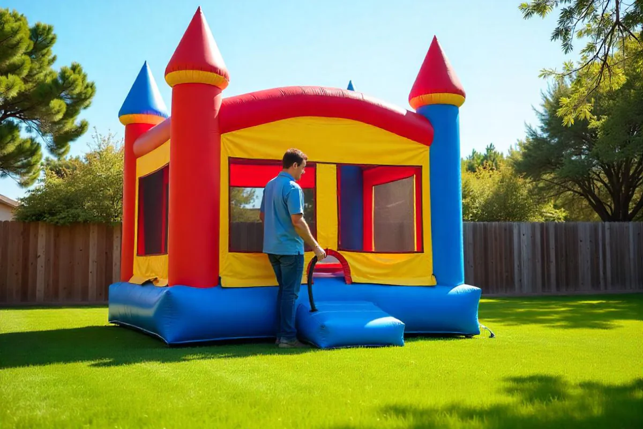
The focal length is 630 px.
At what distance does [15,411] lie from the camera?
3.32m

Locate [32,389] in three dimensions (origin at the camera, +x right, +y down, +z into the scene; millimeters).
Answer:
(-1780, 1079, 3857)

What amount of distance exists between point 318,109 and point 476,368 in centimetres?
354

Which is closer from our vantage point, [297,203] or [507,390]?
[507,390]

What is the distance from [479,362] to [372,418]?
6.58 ft

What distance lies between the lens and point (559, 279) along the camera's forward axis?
1573 centimetres

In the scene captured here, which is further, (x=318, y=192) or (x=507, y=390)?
(x=318, y=192)

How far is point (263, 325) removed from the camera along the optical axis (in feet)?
20.7

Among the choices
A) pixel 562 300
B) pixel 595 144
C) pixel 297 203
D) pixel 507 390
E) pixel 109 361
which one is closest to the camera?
pixel 507 390

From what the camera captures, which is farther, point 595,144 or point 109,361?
point 595,144

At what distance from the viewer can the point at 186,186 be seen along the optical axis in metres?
6.31

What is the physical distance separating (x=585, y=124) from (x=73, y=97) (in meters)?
18.5

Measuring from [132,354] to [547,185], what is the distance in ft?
74.0

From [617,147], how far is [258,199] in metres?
14.8

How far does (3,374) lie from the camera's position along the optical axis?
14.4 feet

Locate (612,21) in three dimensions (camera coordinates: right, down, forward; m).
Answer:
(3.20, -2.12, 6.86)

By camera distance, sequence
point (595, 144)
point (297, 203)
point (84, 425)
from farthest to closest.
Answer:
point (595, 144), point (297, 203), point (84, 425)

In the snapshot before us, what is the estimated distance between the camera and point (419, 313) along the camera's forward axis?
6.87m

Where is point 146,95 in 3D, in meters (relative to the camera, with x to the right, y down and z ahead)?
(-2.48, -1.68, 8.88)

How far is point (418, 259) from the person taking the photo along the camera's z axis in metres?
7.20

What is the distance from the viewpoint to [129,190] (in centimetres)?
868

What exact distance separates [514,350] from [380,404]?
2527 mm

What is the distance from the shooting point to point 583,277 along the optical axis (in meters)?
15.9
